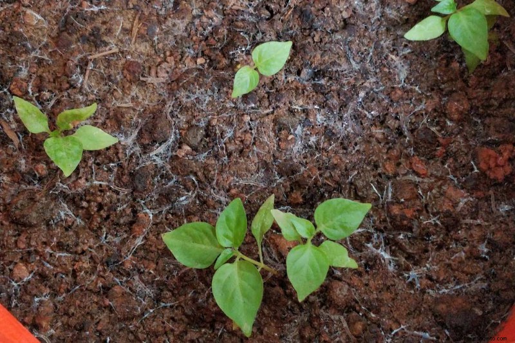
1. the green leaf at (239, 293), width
It measures about 24 millimeters.
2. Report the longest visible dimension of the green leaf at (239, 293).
Approximately 37 millimeters.
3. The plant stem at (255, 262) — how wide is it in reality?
About 2 millimeters across.
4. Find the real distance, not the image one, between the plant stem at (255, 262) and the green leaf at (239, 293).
I'd say 22 millimeters.
